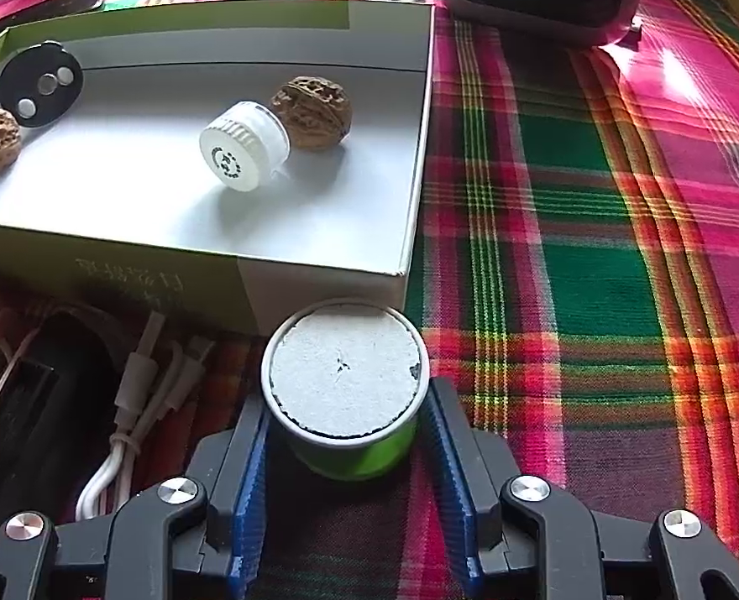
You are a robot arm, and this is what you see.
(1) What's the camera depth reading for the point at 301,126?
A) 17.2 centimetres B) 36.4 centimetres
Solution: A)
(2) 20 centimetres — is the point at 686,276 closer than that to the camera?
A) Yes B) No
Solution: A)
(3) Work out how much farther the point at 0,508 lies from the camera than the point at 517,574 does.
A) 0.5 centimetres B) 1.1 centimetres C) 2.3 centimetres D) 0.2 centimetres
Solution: C)
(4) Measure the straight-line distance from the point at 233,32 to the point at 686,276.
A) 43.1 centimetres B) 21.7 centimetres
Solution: B)
